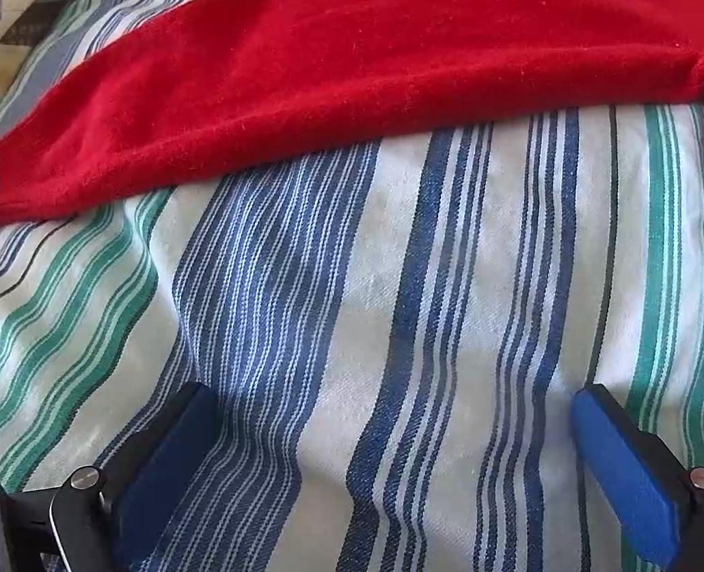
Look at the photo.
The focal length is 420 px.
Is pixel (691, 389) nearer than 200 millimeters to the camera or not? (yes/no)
yes

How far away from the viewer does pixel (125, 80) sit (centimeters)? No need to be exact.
Relative to the camera, pixel (125, 80) sits at a depth of 15 centimeters.

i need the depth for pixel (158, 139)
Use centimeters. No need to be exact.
The camera is separated from pixel (158, 139) by 13 centimeters.

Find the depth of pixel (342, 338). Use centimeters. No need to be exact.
Looking through the camera, pixel (342, 338) is about 11 centimeters away.

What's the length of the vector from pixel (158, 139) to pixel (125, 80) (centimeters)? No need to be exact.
Measured in 3D, the distance from pixel (158, 139) to pixel (125, 80) is 5 centimeters.

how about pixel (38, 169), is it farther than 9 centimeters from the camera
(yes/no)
yes

